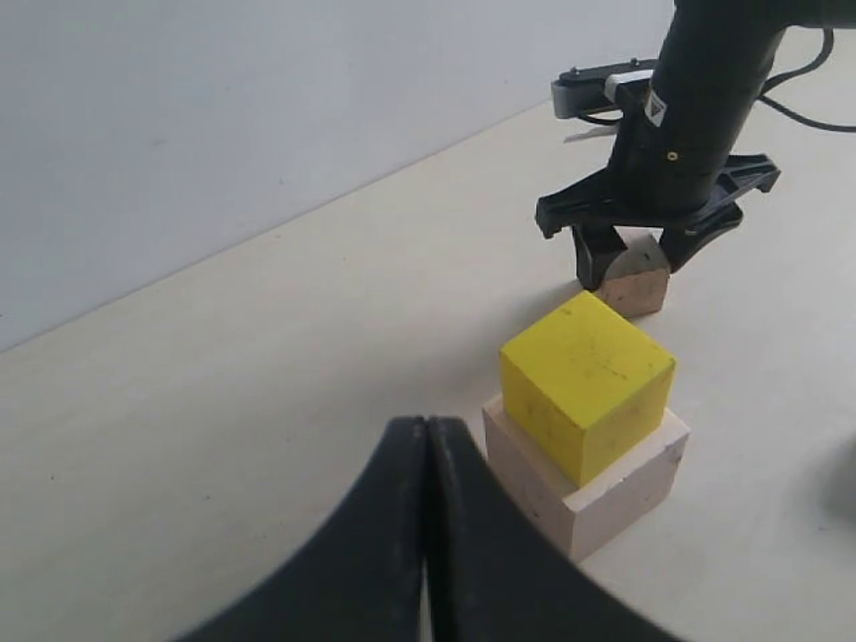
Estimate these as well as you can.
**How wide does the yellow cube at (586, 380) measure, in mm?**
around 77mm

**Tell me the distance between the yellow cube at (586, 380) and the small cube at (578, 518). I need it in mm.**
around 77mm

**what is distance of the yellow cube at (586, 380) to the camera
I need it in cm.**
around 30.9cm

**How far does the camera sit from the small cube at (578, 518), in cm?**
around 33.4cm

